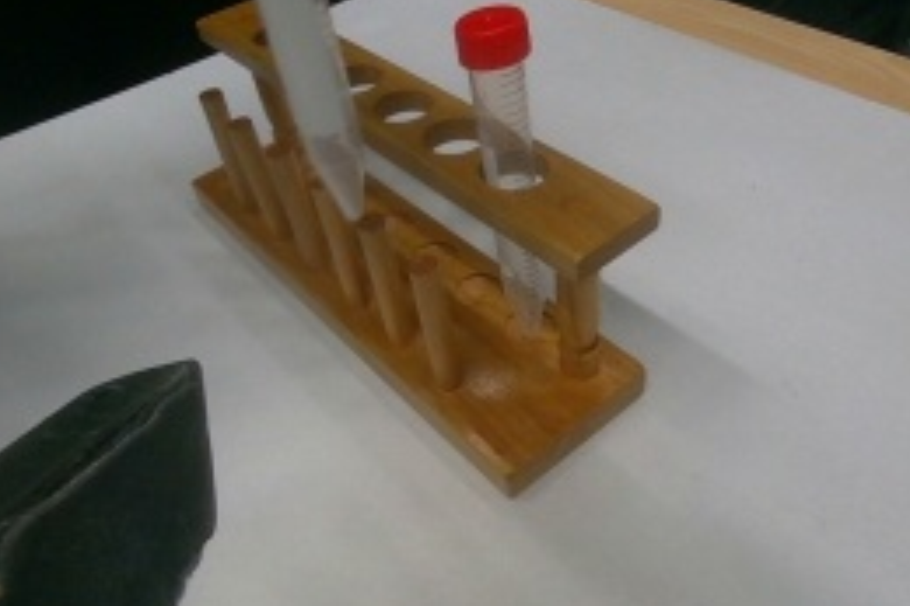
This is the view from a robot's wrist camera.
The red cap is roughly 18 mm across.
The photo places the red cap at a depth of 208 mm.
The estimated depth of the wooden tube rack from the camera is 270 mm.
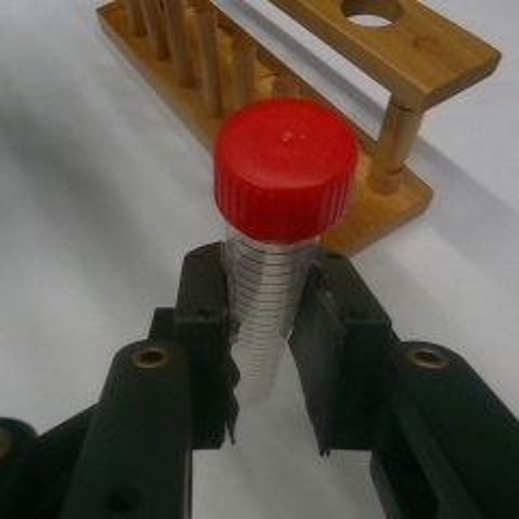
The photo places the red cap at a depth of 57 mm.
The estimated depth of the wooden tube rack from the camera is 229 mm.
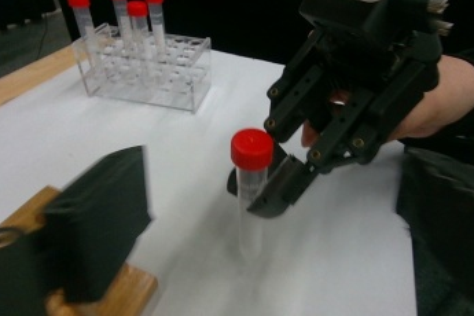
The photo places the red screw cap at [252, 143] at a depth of 151 mm.
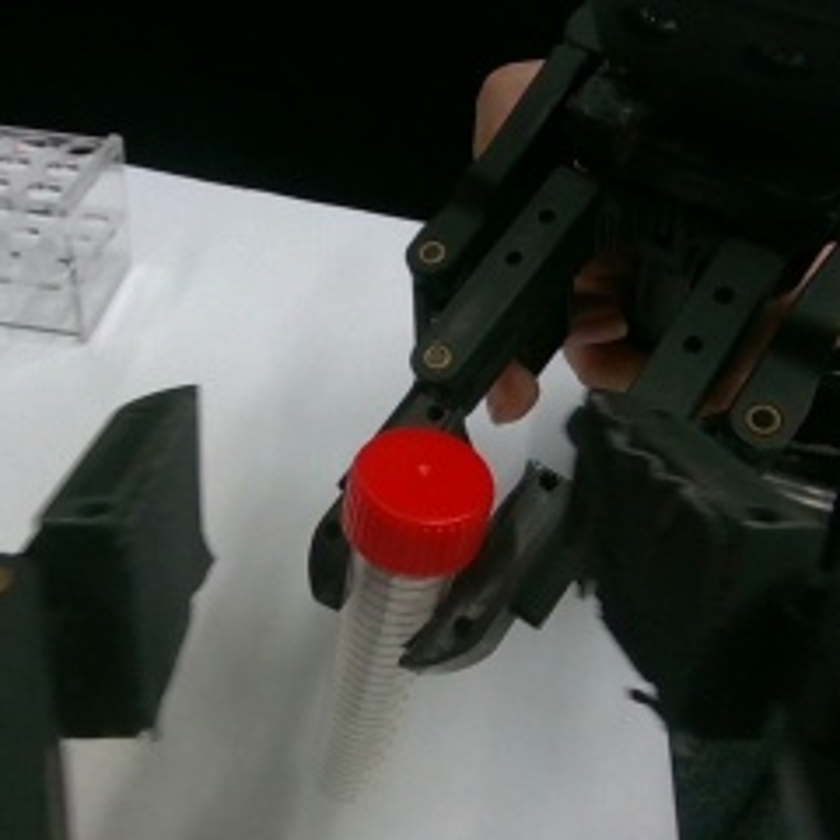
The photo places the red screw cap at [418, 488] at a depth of 108 mm.
